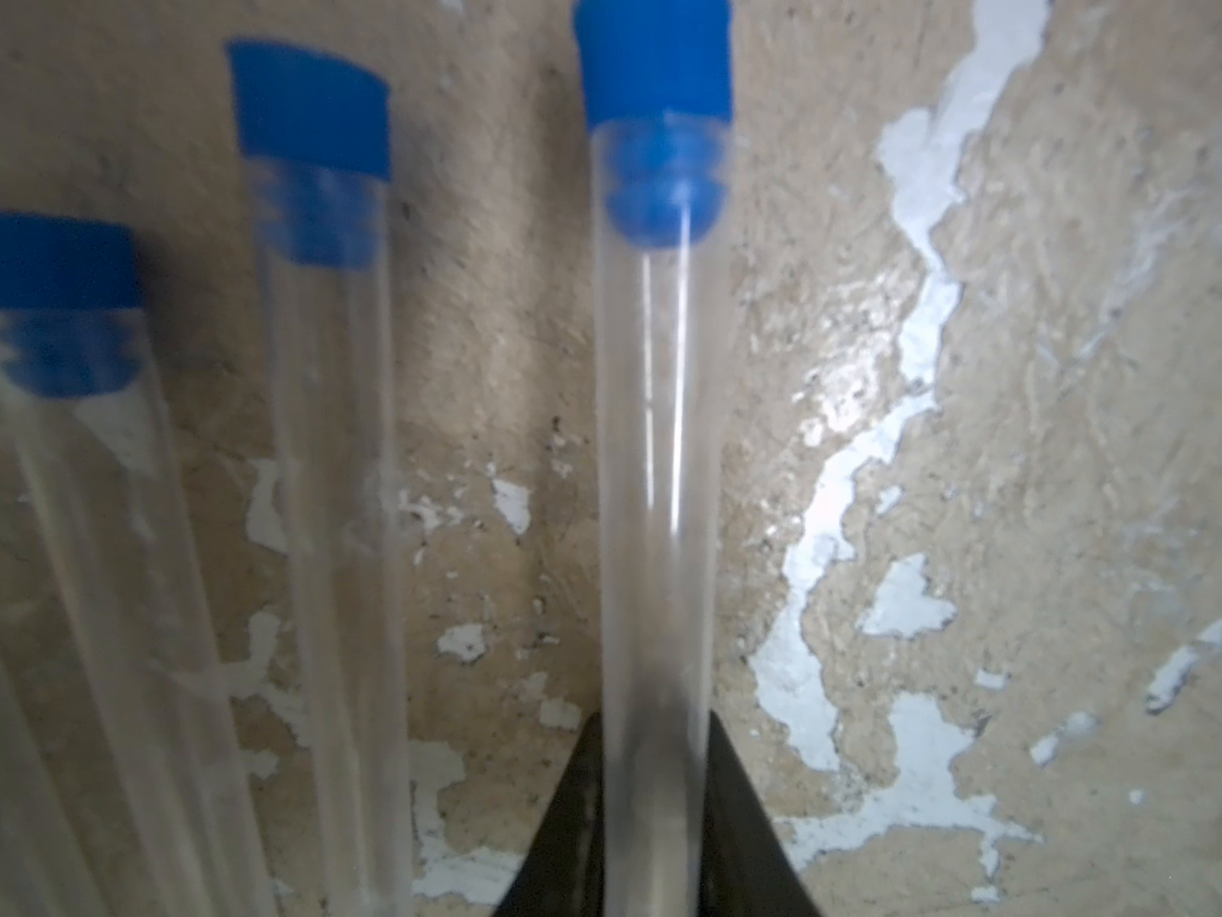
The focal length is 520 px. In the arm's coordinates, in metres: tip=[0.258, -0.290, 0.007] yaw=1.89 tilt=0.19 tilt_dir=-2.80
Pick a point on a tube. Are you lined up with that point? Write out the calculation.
Tube: pixel (46, 275)
Spot straight below the gripper: (652, 734)
Error right in the picture: about -0.072 m
Error up in the picture: about 0.076 m
Picture right, in the arm's axes = (cos(yaw), sin(yaw)) = (cos(1.89), sin(1.89)) = (-0.314, 0.949)
Picture up, in the arm's axes = (-sin(yaw), cos(yaw)) = (-0.949, -0.314)
Move = error right * picture right + error up * picture up = -0.072 * (-0.314, 0.949) + 0.076 * (-0.949, -0.314) = (-0.050, -0.092) m
Goal = tip + move = (0.258, -0.290) + (-0.050, -0.092) = (0.208, -0.382) m
Distance to move = sqrt((-0.050)^2 + (-0.092)^2) = 0.105 m
Lined up (within 0.02 m)? 0.105 >= 0.02, so no
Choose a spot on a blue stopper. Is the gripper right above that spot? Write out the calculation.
Blue stopper: pixel (311, 100)
Spot straight below the gripper: (652, 734)
Error right in the picture: about -0.038 m
Error up in the picture: about 0.094 m
Picture right, in the arm's axes = (cos(yaw), sin(yaw)) = (cos(1.89), sin(1.89)) = (-0.314, 0.949)
Picture up, in the arm's axes = (-sin(yaw), cos(yaw)) = (-0.949, -0.314)
Move = error right * picture right + error up * picture up = -0.038 * (-0.314, 0.949) + 0.094 * (-0.949, -0.314) = (-0.077, -0.066) m
Goal = tip + move = (0.258, -0.290) + (-0.077, -0.066) = (0.181, -0.356) m
Distance to move = sqrt((-0.077)^2 + (-0.066)^2) = 0.101 m
Lined up (within 0.02 m)? 0.101 >= 0.02, so no
